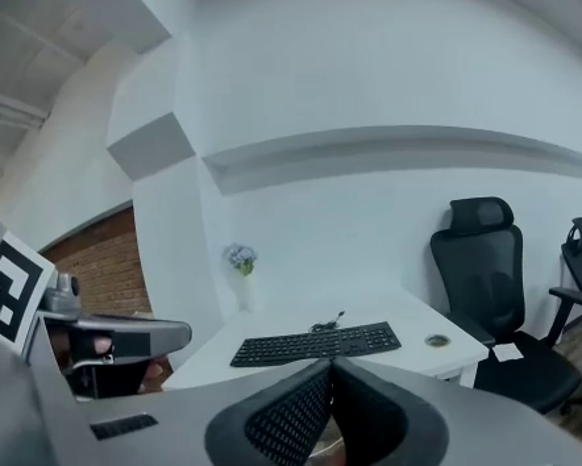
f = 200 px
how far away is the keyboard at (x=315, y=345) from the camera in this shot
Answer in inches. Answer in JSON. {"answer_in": 18.6}
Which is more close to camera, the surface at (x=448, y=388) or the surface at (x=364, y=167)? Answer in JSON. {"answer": "surface at (x=448, y=388)"}
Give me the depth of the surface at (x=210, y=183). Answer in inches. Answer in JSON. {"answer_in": 35.2}
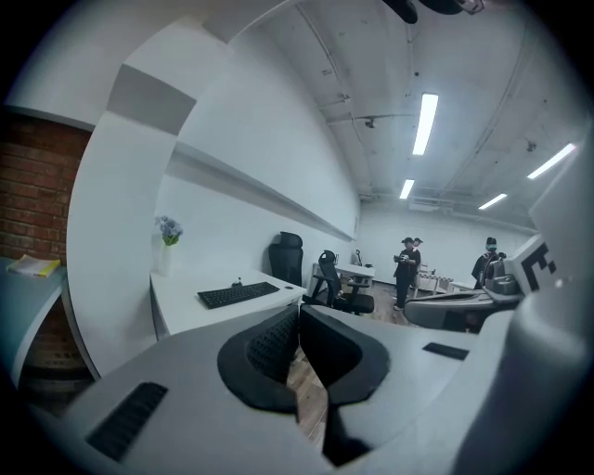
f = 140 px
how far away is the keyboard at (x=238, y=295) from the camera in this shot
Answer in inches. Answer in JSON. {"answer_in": 23.5}
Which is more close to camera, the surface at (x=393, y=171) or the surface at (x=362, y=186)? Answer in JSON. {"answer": "surface at (x=393, y=171)"}
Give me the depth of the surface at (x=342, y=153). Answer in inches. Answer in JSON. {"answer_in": 105.5}
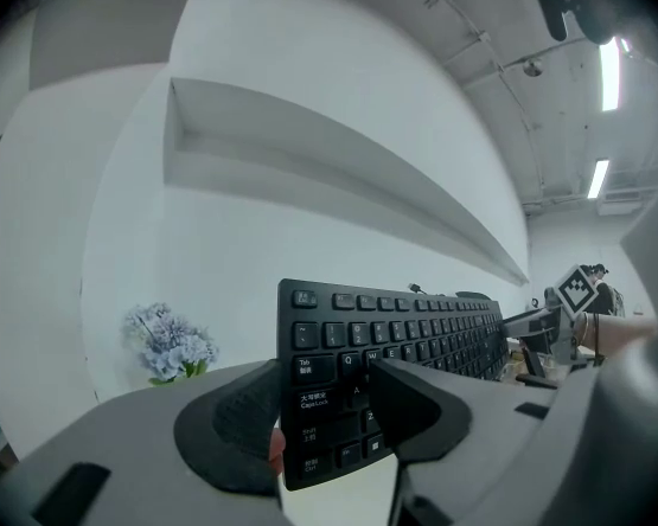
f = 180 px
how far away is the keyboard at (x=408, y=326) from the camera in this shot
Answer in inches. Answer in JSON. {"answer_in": 4.4}
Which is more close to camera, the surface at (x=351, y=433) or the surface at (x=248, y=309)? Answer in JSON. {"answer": "surface at (x=351, y=433)"}
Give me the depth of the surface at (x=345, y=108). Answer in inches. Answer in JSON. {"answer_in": 13.0}
